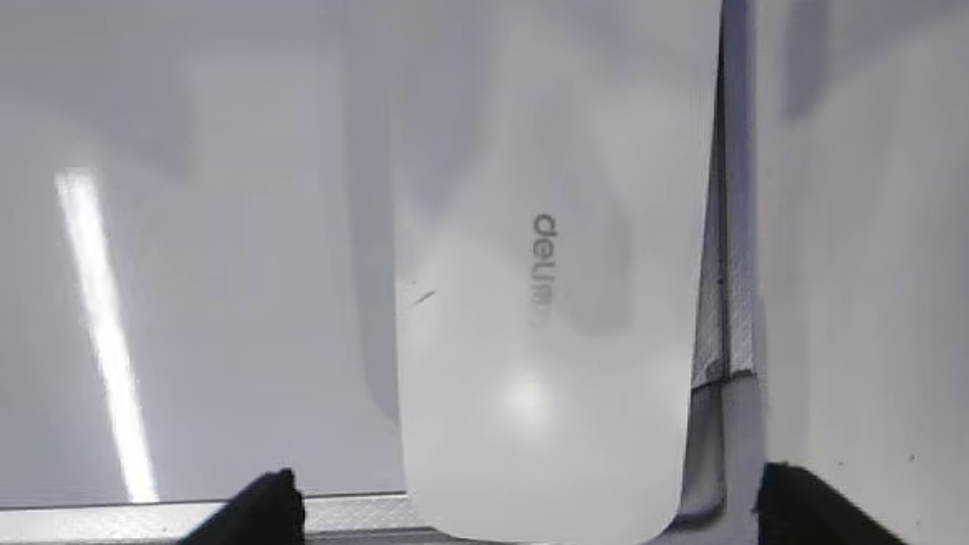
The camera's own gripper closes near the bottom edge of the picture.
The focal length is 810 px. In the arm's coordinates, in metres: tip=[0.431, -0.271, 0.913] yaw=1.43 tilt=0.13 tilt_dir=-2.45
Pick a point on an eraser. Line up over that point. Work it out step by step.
Eraser: pixel (547, 264)
Going straight down, the gripper lands at: (547, 379)
Offset right in the picture ≈ -0.001 m
Offset up in the picture ≈ 0.025 m
Picture right, in the arm's axes = (cos(yaw), sin(yaw)) = (cos(1.43), sin(1.43)) = (0.140, 0.990)
Picture up, in the arm's axes = (-sin(yaw), cos(yaw)) = (-0.990, 0.140)
Move = offset right × picture right + offset up × picture up = -0.001 × (0.140, 0.990) + 0.025 × (-0.990, 0.140) = (-0.025, 0.003) m
New position = tip + move = (0.431, -0.271) + (-0.025, 0.003) = (0.406, -0.268) m
Length of the move = √((-0.025)² + 0.003²) = 0.025 m
Lined up already (within 0.02 m)? 0.025 ≥ 0.02, so no
